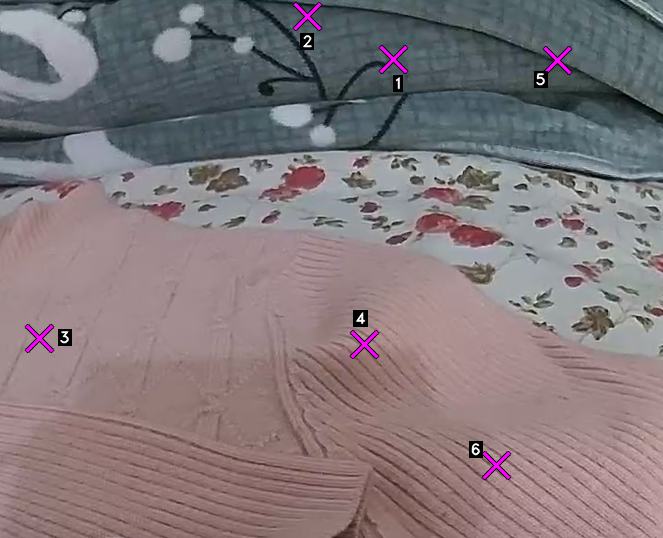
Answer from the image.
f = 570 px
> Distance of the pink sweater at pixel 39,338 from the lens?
191 mm
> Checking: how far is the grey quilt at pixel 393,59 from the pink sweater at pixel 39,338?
239 mm
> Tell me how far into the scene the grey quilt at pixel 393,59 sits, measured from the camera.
315 mm
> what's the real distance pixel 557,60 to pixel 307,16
142 mm
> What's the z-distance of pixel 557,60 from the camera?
303 mm
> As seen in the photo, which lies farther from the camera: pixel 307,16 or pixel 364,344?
Pixel 307,16
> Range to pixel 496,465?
124 mm
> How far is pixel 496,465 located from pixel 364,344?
58 mm
